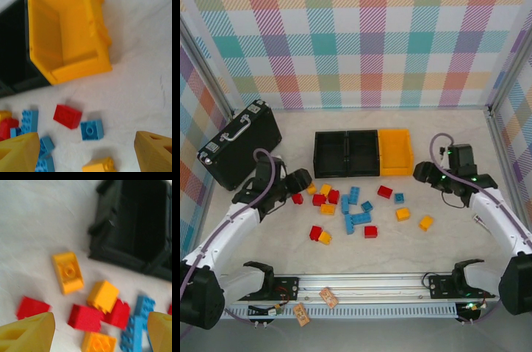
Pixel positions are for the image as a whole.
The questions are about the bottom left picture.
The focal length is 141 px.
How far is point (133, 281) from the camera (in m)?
0.289
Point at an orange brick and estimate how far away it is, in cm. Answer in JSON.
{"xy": [98, 343], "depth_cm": 20.8}
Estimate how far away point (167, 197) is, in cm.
25.7
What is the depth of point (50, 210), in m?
0.222
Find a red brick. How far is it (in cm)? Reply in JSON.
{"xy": [85, 318], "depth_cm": 19.3}
